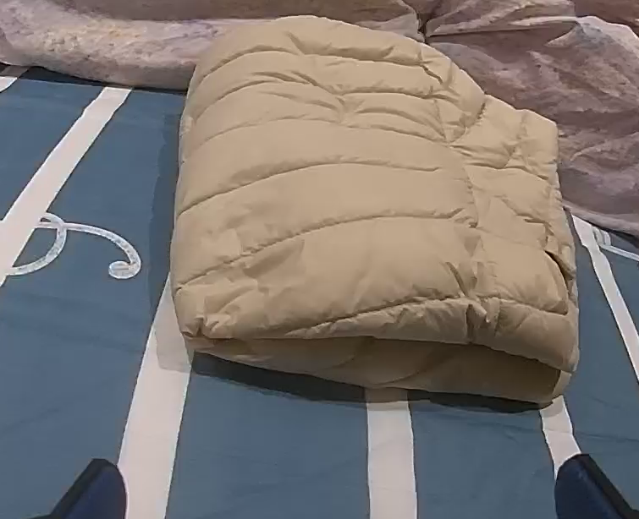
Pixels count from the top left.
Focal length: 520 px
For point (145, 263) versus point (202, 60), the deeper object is point (202, 60).
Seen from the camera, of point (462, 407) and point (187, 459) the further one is point (462, 407).
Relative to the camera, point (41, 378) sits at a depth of 25.3cm.
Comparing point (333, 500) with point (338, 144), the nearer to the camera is point (333, 500).
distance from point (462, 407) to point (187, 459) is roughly 17.7cm
